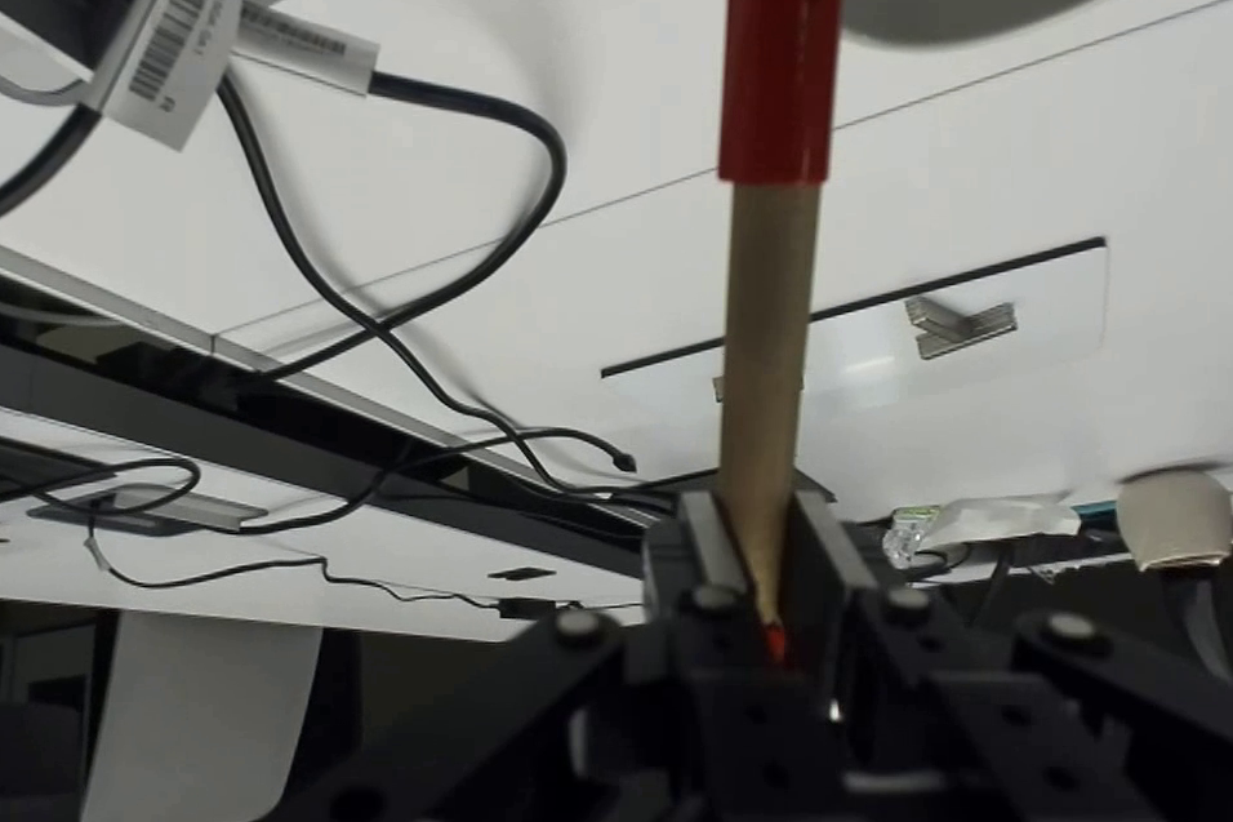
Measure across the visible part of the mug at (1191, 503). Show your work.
True span ≈ 10.3 cm
Opposite edges: (1189, 470), (1195, 564)
Span in the image = √((1195 - 1189)² + (564 - 470)²) = 94 px
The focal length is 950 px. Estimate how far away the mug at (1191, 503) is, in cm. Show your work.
Distance = focal length × true span / span in the image = 950 × 10.3 / 94 = 104.1 cm
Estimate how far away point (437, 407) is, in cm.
70.6
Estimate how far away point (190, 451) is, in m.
0.76
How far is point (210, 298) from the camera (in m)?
0.51
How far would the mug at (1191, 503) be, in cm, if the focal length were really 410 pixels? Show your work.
Distance = focal length × true span / span in the image = 410 × 10.3 / 94 = 44.9 cm
